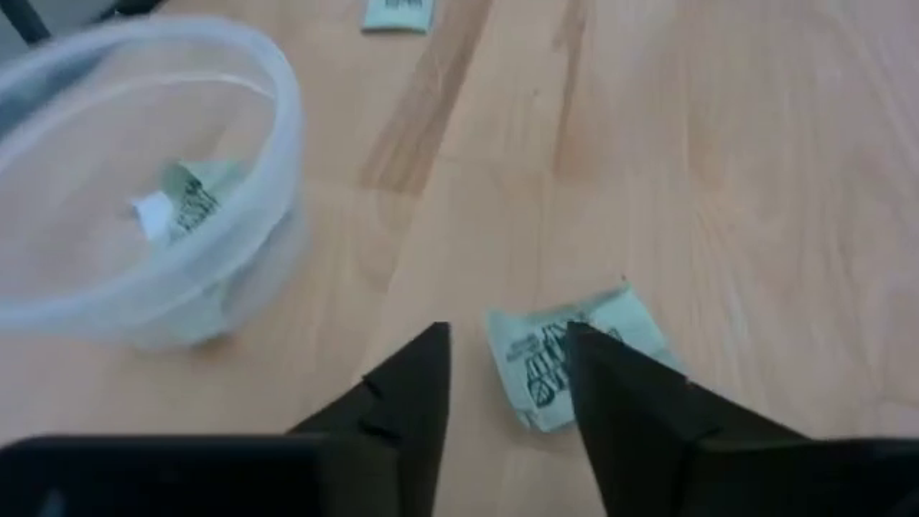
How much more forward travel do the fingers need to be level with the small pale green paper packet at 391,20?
162 mm
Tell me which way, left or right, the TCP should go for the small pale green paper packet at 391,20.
Left
